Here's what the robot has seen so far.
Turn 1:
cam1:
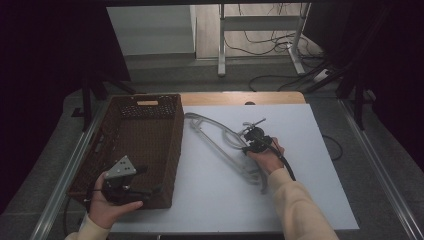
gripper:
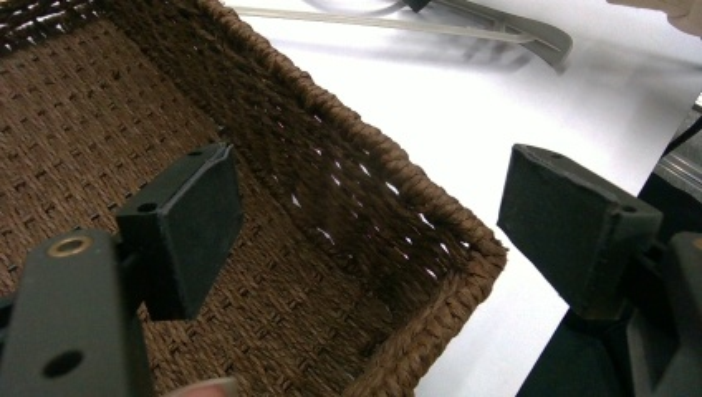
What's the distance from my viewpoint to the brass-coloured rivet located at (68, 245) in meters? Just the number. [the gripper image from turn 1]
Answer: 0.069
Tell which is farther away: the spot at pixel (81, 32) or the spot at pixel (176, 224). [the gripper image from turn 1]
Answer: spot at pixel (81, 32)
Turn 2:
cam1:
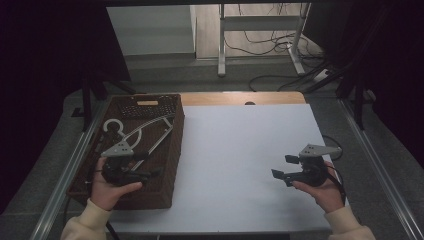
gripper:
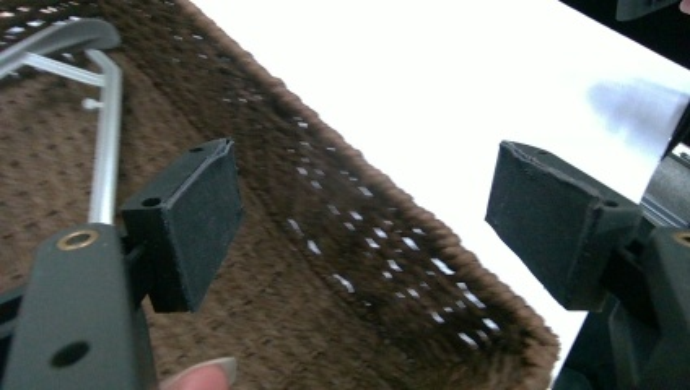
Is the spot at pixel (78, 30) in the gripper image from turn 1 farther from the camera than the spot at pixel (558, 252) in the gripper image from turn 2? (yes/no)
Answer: yes
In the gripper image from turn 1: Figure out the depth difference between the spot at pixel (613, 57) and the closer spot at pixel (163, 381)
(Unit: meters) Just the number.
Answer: 0.189
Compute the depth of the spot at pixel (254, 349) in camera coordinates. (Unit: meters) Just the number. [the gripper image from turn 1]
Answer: 0.195
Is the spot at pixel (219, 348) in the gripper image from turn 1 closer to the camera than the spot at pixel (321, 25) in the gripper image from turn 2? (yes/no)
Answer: yes
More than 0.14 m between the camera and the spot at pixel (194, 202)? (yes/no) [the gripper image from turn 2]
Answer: no
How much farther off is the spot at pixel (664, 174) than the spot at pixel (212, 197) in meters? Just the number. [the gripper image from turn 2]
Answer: 1.301
